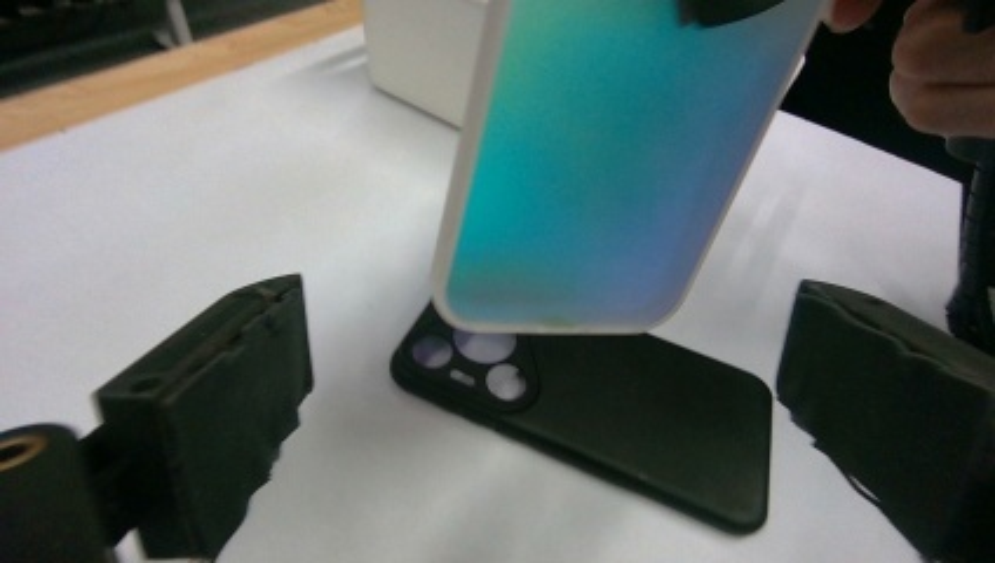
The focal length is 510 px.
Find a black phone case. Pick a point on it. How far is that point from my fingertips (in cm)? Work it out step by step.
Where the fingertips would meet: at (544, 311), depth ~ 11.2 cm
Black phone case: at (651, 416), depth ~ 21.7 cm
Ahead = object depth - fingertip depth = 21.7 - 11.2 = 10.5 cm
Right of the fingertips ~ 5.6 cm
Down from the fingertips ~ 5.1 cm
Distance = sqrt(ahead**2 + right**2 + down**2) = sqrt(10.5**2 + 5.6**2 + 5.1**2) = 12.9 cm
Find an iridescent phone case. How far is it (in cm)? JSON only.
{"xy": [627, 95], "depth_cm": 11.4}
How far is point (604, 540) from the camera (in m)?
0.190
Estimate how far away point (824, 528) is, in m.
0.203
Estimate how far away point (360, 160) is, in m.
0.326
